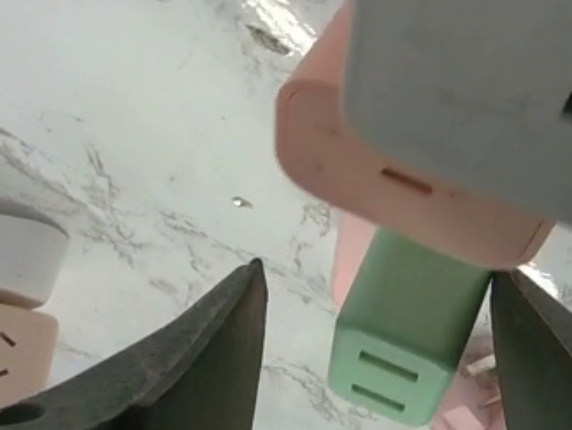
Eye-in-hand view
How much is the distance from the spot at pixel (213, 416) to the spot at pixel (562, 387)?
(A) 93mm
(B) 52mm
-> B
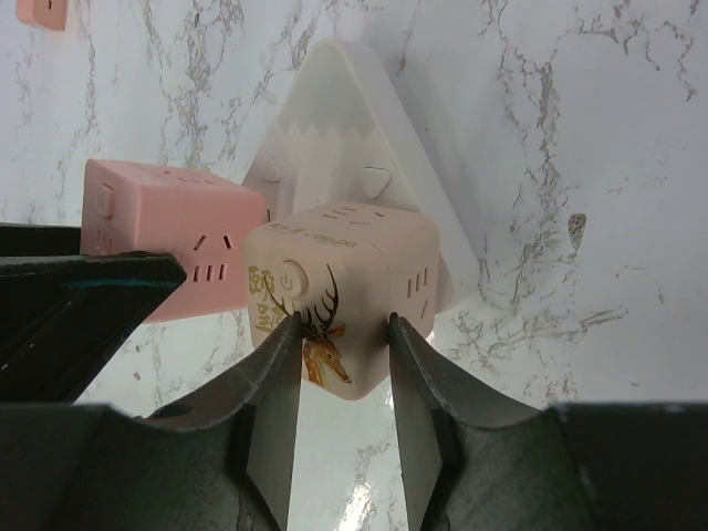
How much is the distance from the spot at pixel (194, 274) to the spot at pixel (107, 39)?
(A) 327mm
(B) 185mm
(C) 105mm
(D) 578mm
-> A
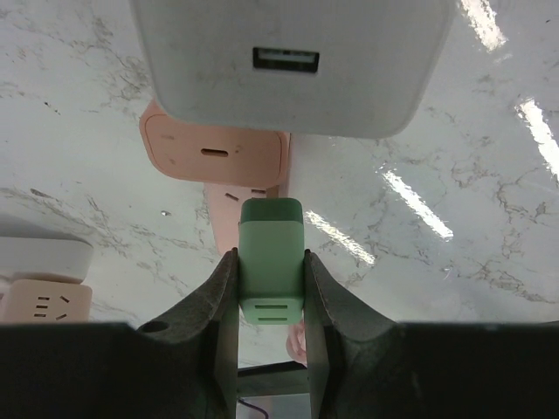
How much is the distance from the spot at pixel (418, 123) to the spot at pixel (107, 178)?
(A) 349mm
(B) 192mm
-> B
